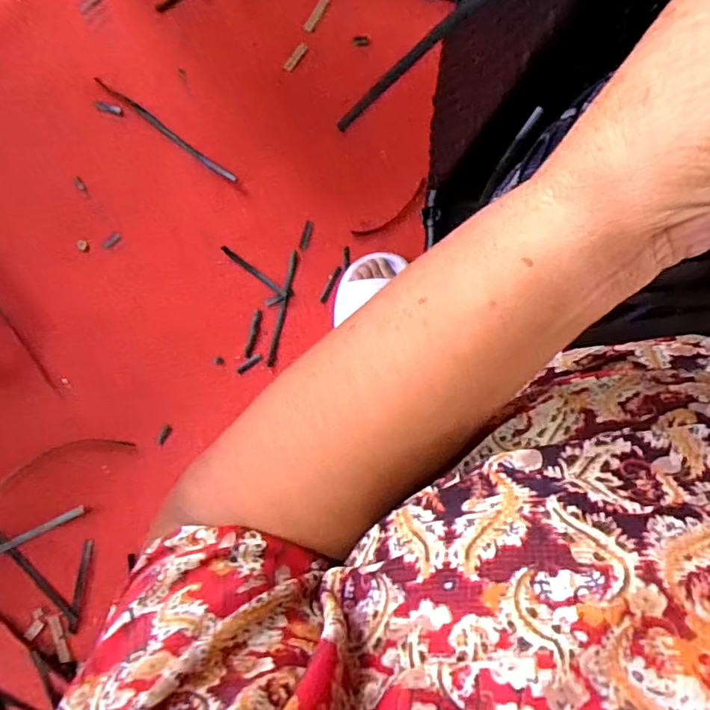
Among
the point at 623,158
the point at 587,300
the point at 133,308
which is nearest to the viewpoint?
the point at 623,158

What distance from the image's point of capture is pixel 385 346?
7.37 inches

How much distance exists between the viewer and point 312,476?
0.673 ft

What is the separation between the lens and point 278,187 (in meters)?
0.73

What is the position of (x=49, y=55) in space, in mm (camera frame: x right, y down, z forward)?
(-416, -408, 719)

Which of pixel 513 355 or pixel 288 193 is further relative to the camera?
pixel 288 193

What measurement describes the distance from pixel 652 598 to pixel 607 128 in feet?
0.42

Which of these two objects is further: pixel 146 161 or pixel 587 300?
pixel 146 161

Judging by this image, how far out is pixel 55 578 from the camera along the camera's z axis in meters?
0.71

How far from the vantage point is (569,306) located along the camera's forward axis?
170mm

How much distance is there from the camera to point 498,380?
0.628 ft

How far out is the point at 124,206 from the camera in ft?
2.39

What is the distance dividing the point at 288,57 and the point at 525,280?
0.74m

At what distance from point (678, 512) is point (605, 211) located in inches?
3.98

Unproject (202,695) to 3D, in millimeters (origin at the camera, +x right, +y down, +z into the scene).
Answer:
(-43, 97, 150)

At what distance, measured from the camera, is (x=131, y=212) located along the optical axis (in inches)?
28.70

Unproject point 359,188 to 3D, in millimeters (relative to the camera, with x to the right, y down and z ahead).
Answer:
(7, -234, 743)

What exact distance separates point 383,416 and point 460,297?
5.3 cm

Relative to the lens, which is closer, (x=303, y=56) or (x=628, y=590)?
(x=628, y=590)

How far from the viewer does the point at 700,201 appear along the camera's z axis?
5.43 inches

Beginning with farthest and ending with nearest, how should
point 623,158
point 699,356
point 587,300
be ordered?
point 699,356 > point 587,300 > point 623,158

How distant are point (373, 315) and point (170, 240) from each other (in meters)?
0.61

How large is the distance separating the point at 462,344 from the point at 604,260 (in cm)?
4.9
